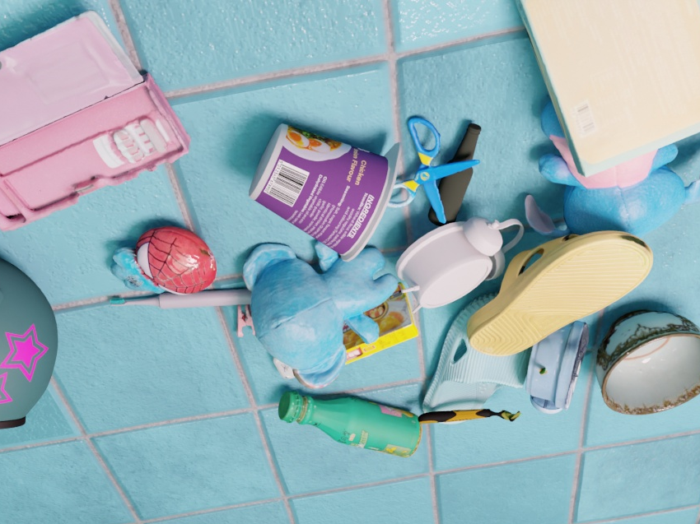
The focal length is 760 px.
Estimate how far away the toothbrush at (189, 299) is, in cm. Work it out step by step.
Opposite edges: (110, 303), (251, 296)
Actual span parallel to the image plane ≈ 17.4 cm
Span in the image = √((251 - 110)² + (303 - 296)²) = 141 px
Depth = focal length · actual span / span in the image = 760 · 17.4 / 141 = 93.8 cm
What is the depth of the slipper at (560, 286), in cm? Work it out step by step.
Opposite edges: (468, 342), (649, 246)
Actual span parallel to the image plane ≈ 23.8 cm
Span in the image = √((649 - 468)² + (342 - 246)²) = 205 px
Depth = focal length · actual span / span in the image = 760 · 23.8 / 205 = 88.2 cm
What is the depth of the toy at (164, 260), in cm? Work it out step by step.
Opposite edges: (112, 258), (216, 262)
Actual span parallel to the image plane ≈ 12.0 cm
Span in the image = √((216 - 112)² + (262 - 258)²) = 104 px
Depth = focal length · actual span / span in the image = 760 · 12.0 / 104 = 87.7 cm
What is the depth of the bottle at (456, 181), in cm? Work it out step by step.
Opposite edges: (476, 123), (438, 225)
Actual span parallel to the image plane ≈ 12.0 cm
Span in the image = √((476 - 438)² + (225 - 123)²) = 109 px
Depth = focal length · actual span / span in the image = 760 · 12.0 / 109 = 83.7 cm
